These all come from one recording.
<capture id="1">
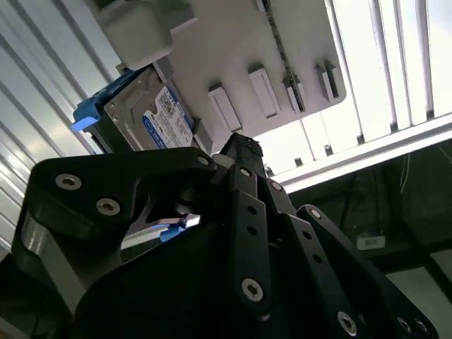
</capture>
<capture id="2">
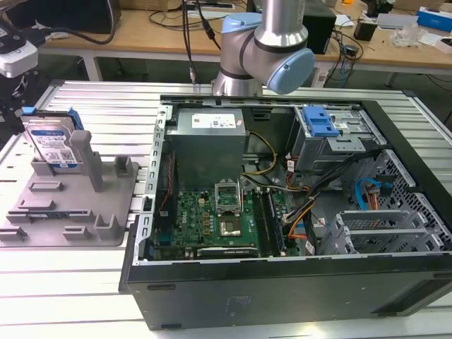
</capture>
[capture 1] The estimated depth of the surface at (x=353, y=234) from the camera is one thousand five hundred forty-eight millimetres.
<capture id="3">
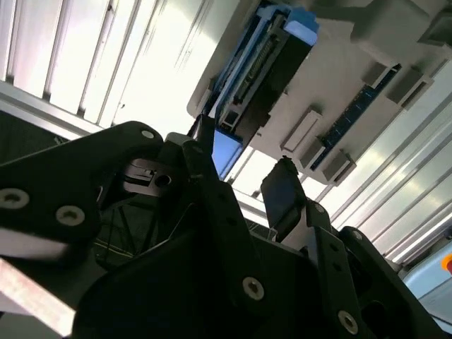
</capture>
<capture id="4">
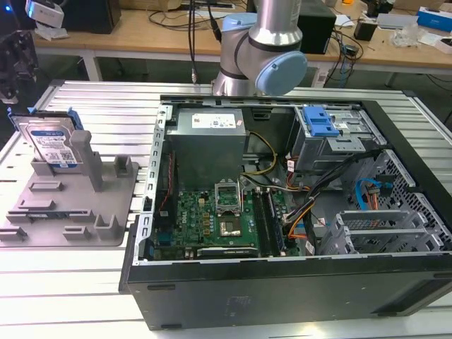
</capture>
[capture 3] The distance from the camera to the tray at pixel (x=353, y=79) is two hundred ninety-two millimetres.
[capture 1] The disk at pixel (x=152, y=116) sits two hundred twenty-three millimetres from the camera.
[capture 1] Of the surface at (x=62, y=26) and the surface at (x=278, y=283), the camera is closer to the surface at (x=278, y=283).
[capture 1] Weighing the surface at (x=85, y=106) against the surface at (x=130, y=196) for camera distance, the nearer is the surface at (x=130, y=196).
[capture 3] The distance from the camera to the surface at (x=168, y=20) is two hundred seventy-four millimetres.
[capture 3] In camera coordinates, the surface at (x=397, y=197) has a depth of three hundred seventy-eight millimetres.
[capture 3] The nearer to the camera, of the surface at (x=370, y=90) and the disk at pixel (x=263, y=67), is the disk at pixel (x=263, y=67).
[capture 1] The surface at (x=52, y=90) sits three hundred twenty millimetres from the camera.
